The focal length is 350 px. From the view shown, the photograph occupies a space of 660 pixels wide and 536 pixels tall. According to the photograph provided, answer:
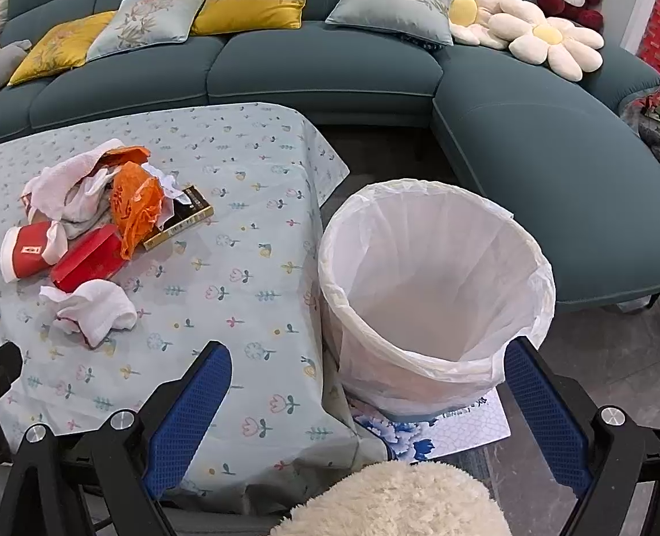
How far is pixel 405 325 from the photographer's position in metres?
0.515

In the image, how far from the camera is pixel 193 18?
3.225ft

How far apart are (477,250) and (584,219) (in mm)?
273

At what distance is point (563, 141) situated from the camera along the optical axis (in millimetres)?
636

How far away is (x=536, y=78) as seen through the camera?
2.923 ft

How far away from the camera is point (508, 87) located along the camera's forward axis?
0.809 m

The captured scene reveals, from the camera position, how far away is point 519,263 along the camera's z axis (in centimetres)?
37.5

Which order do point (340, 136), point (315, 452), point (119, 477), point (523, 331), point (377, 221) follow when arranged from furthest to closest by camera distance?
point (340, 136) → point (377, 221) → point (523, 331) → point (315, 452) → point (119, 477)

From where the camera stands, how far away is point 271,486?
245 millimetres

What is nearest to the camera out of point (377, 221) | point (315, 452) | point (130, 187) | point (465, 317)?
point (315, 452)

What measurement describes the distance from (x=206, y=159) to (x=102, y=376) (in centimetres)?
32.1

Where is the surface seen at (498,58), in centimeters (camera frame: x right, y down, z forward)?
(57.2, -73.5, 98.4)

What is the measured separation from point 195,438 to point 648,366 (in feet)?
3.947

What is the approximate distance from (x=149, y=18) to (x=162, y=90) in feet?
1.216

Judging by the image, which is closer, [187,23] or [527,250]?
[527,250]

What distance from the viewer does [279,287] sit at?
33.8 cm

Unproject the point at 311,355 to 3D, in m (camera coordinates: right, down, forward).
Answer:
(-0.017, 0.075, 0.300)

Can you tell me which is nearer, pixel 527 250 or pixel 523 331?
pixel 523 331

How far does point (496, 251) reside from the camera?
0.409 m

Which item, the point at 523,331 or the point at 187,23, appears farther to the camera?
the point at 187,23

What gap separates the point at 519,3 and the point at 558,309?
1344mm

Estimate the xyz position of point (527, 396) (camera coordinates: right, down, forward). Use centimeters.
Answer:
(5.8, 4.0, 8.9)

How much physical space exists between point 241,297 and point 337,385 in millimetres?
130
